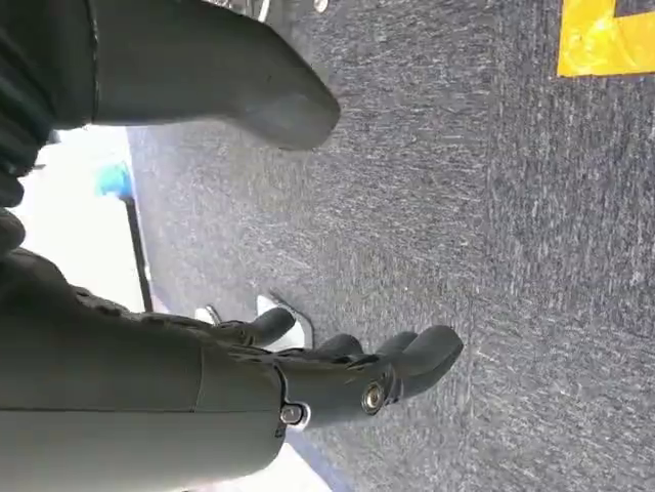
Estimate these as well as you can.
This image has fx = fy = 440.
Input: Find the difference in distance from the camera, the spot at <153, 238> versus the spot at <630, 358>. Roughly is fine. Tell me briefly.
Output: That's about 221 cm.
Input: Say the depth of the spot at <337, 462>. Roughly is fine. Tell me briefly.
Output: Depth: 131 cm.
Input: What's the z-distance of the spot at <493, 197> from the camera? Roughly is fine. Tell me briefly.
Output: Roughly 69 cm from the viewpoint.
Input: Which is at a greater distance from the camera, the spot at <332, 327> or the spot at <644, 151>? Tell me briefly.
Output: My answer is the spot at <332, 327>.
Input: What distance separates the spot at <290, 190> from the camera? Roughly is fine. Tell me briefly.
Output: The camera is 123 cm from the spot at <290, 190>.
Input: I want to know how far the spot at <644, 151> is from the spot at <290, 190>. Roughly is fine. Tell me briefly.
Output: Best guess: 87 cm.
